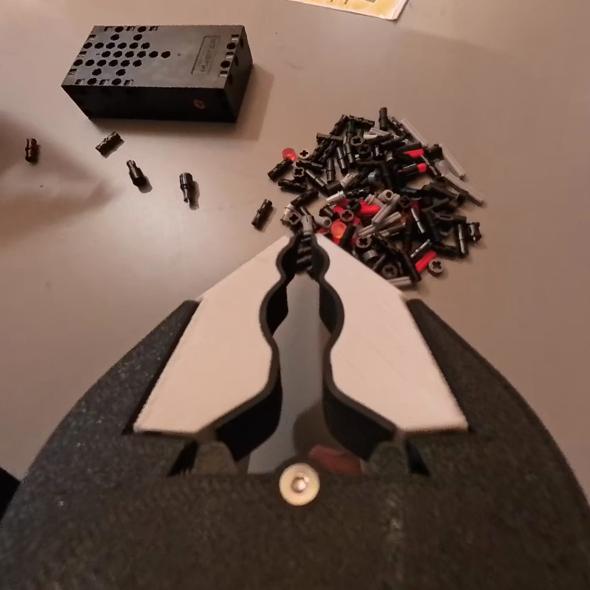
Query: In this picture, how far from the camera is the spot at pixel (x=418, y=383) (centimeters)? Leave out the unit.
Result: 7.3
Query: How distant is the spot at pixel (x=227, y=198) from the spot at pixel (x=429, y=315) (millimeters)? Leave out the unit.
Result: 140
